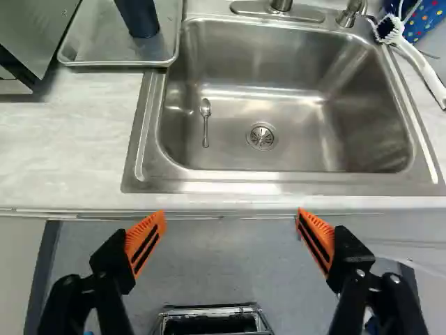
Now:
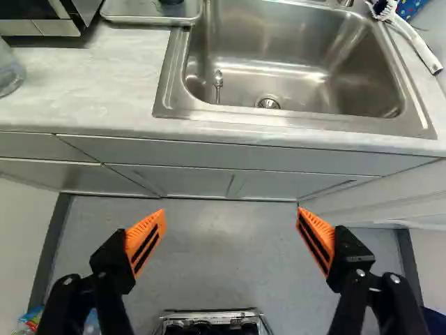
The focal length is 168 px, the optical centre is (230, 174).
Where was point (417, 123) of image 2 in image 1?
[427, 176]
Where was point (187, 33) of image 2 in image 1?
[163, 76]
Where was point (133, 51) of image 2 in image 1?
[99, 104]
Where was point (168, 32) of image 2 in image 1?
[140, 75]
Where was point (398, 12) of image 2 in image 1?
[405, 35]
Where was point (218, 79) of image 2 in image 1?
[205, 109]
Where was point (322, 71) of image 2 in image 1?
[319, 95]
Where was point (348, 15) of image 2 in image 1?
[348, 38]
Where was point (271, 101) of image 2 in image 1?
[264, 129]
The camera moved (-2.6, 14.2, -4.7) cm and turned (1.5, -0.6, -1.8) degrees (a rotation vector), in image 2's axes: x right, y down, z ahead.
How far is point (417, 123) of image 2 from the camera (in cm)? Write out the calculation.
Match in image 1: (427, 176)
Lens distortion: too large to triangulate
Depth ≈ 37.0 cm
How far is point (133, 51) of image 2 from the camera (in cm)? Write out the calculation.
Match in image 1: (99, 104)
Lens distortion: small
Without the rotation = (99, 104) rotated by (-1.5, 0.6, 1.8) degrees = (105, 106)
Shift in y = 106 - 51 = 55 px
Pixels from centre = 106 - 174 = -68 px
Depth = (focal length × move down - pixels from centre × move ahead) / shift = (168 × 14.2 - (-68) × (-4.7)) / 55 = (2385.6 - 319.6) / 55 = 2066 / 55 = 37.6 cm
